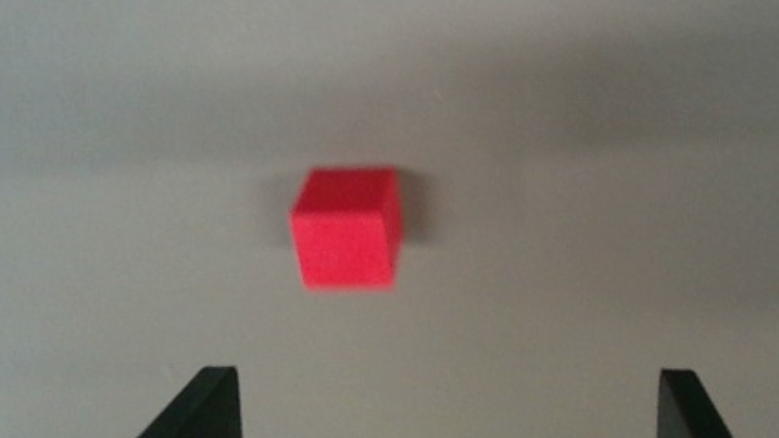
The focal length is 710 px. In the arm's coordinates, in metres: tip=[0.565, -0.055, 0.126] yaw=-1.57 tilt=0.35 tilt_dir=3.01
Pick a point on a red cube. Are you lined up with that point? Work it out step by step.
Red cube: pixel (345, 215)
Spot straight below the gripper: (483, 161)
Offset right in the image ≈ -0.049 m
Offset up in the image ≈ -0.007 m
Image right, in the arm's axes = (cos(yaw), sin(yaw)) = (cos(-1.57), sin(-1.57)) = (0.001, -1.000)
Image up, in the arm's axes = (-sin(yaw), cos(yaw)) = (1.000, 0.001)
Move = offset right · image right + offset up · image up = -0.049 · (0.001, -1.000) + (-0.007) · (1.000, 0.001) = (-0.007, 0.049) m
New position = tip + move = (0.565, -0.055) + (-0.007, 0.049) = (0.558, -0.006) m
Length of the move = √((-0.007)² + 0.049²) = 0.049 m
Lined up (within 0.02 m)? 0.049 ≥ 0.02, so no
